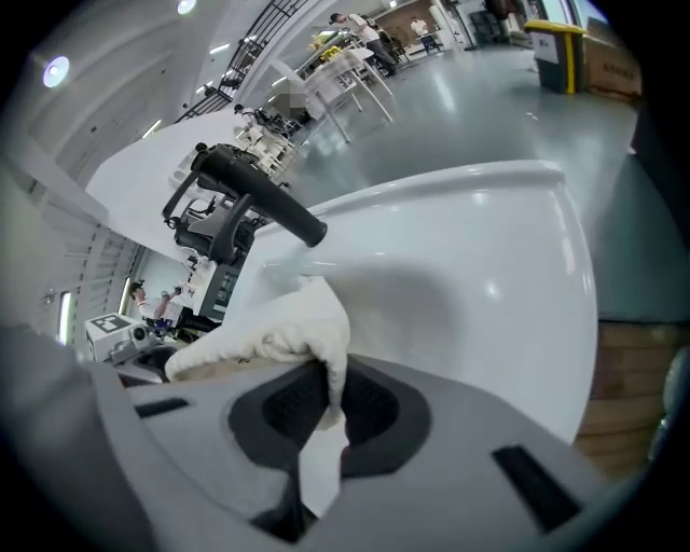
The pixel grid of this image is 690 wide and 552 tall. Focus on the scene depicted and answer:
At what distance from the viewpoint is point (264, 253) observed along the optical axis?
14.77 inches

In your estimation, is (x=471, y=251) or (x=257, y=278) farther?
(x=257, y=278)

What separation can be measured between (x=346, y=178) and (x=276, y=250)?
113.9 cm

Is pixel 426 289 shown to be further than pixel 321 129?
No

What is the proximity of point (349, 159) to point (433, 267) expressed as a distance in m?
1.567

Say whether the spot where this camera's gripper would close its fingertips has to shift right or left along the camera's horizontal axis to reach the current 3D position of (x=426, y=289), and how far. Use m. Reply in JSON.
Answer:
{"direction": "right", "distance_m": 0.082}

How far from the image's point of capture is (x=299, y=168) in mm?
2125

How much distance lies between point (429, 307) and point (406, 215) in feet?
0.333

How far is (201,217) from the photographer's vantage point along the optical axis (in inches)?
76.03

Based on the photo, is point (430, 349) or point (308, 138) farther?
point (308, 138)

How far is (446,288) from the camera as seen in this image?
0.373 feet

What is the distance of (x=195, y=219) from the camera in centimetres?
187.5

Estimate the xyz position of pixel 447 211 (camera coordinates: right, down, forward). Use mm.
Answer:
(109, -61, 133)

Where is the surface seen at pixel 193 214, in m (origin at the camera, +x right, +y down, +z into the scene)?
(-2.057, -0.889, 1.840)

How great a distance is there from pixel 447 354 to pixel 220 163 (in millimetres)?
266

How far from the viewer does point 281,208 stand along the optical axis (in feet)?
0.623

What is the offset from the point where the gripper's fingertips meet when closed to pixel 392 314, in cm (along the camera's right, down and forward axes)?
(5.7, -1.9, 2.9)

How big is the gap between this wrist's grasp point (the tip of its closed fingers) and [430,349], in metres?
0.078

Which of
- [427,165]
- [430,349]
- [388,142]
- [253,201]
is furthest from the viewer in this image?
[388,142]

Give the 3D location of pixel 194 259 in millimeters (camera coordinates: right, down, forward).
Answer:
(-1158, -131, 1094)

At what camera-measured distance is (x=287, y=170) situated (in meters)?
2.556

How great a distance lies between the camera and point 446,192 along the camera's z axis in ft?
0.453

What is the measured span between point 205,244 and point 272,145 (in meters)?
3.231

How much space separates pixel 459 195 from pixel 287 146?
15.667 feet

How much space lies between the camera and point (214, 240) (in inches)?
5.91

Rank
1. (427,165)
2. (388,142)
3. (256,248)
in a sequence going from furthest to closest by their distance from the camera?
(388,142)
(427,165)
(256,248)
